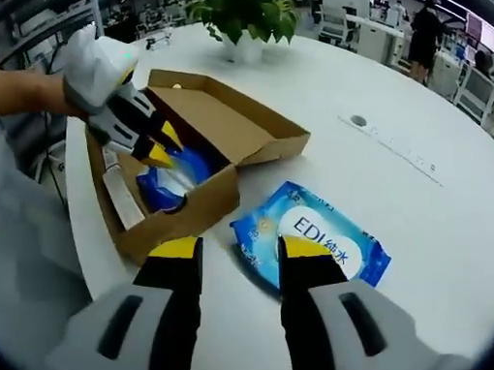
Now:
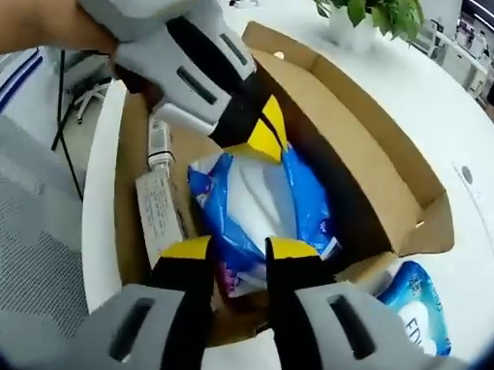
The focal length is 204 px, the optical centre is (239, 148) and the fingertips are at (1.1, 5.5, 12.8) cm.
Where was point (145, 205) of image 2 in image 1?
[111, 186]
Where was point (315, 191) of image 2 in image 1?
[202, 166]
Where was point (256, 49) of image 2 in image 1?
[159, 87]
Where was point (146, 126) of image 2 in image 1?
[101, 153]
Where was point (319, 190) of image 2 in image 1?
[204, 165]
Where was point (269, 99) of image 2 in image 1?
[164, 123]
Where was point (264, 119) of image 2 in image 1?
[160, 138]
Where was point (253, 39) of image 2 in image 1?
[155, 81]
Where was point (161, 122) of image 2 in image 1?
[108, 150]
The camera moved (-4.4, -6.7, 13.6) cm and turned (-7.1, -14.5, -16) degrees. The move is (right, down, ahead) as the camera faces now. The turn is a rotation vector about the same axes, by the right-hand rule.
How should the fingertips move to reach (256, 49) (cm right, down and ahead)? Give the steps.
In image 1: (159, 87)
Lens distortion: too large to triangulate
Depth by eye ≈ 27.0 cm
Right of the camera ≈ 2.5 cm
Down from the camera ≈ -14.3 cm
Offset = (right, down, depth) - fingertips = (2.5, -14.3, 27.0) - (1.1, 5.5, 12.8) = (1.4, -19.8, 14.2) cm
If I closed now, would that point be between the fingertips? no
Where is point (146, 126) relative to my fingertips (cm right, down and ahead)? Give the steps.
In image 1: (101, 153)
Lens distortion: too large to triangulate
Depth by eye ≈ 24.4 cm
Right of the camera ≈ -11.9 cm
Down from the camera ≈ -2.9 cm
Offset = (right, down, depth) - fingertips = (-11.9, -2.9, 24.4) - (1.1, 5.5, 12.8) = (-13.0, -8.4, 11.6) cm
If I closed now, would that point be between the fingertips? no
